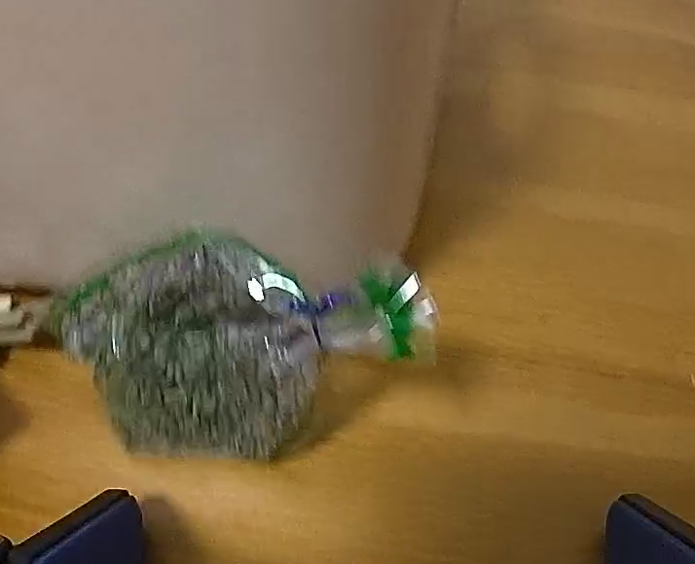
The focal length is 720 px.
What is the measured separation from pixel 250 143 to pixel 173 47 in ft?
0.085

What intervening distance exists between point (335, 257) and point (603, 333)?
0.078 metres

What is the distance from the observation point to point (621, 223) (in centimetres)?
22.1

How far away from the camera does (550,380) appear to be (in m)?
0.180

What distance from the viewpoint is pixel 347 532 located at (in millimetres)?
153

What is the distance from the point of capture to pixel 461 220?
0.222 m

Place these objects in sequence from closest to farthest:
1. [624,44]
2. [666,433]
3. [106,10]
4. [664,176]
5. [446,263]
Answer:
[106,10]
[666,433]
[446,263]
[664,176]
[624,44]

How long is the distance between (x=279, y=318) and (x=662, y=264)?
12.8 cm

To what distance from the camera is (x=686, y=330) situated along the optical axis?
191mm

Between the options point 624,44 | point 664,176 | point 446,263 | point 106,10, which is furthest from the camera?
point 624,44

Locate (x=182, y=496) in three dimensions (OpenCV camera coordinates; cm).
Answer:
(-3.8, 4.9, 15.9)

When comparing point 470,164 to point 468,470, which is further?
point 470,164

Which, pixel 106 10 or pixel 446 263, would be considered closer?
pixel 106 10

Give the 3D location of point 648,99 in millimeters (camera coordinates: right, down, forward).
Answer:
(122, -76, 273)

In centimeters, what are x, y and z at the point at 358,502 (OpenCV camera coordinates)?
(0.2, 4.9, 15.8)

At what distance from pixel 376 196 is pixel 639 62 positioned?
19.6cm

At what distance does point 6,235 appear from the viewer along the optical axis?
17.2cm

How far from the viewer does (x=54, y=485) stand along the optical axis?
16.0 cm

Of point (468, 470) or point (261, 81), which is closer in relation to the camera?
point (261, 81)

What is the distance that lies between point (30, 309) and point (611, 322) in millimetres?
160

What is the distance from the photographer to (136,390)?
0.151 metres

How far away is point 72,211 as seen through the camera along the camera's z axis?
0.531 feet

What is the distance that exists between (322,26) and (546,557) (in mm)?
118
